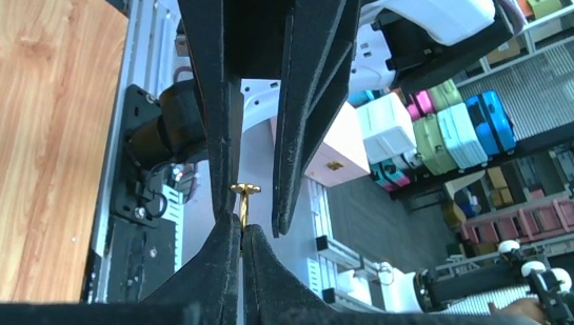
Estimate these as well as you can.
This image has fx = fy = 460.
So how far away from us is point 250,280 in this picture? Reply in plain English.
0.090 m, roughly.

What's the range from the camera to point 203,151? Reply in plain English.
About 0.511 m.

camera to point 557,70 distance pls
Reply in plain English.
It's about 4.208 m away.

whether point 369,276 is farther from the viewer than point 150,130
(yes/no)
yes

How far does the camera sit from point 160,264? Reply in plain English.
Depth: 0.544 m.

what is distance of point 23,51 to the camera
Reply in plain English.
Somewhere near 0.485 m.

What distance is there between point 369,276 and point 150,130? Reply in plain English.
Just about 0.694 m.

